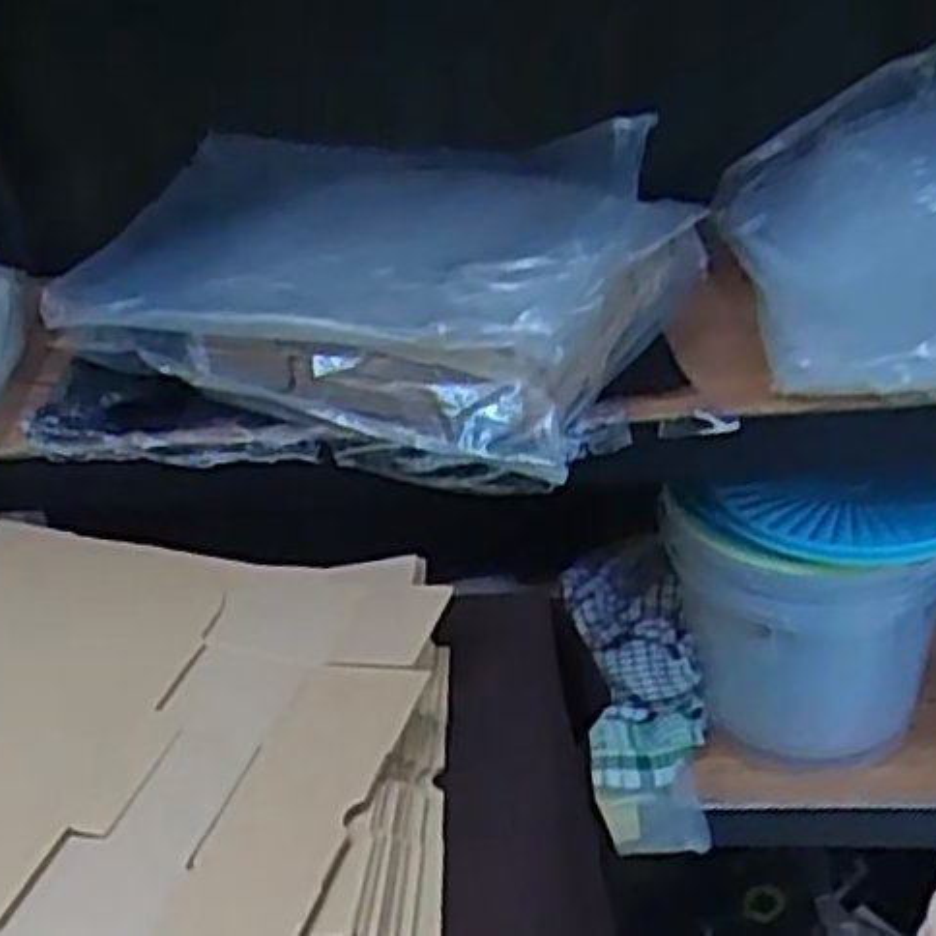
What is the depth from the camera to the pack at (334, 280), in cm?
91.4
